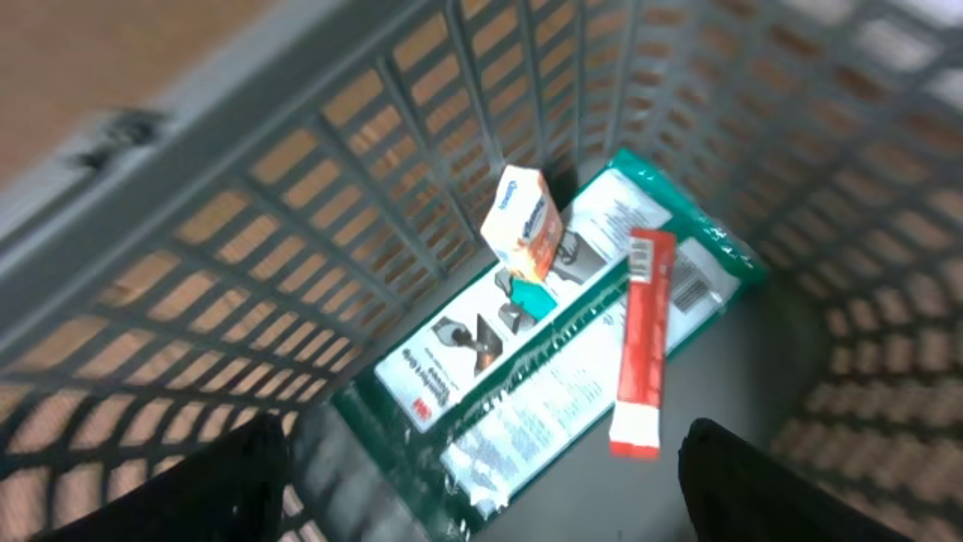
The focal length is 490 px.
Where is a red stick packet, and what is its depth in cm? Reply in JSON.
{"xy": [634, 431], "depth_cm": 32.3}
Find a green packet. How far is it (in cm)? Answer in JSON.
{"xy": [476, 401], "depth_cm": 34.3}
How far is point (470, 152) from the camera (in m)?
0.277
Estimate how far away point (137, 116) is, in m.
0.158
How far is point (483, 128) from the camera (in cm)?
27.0
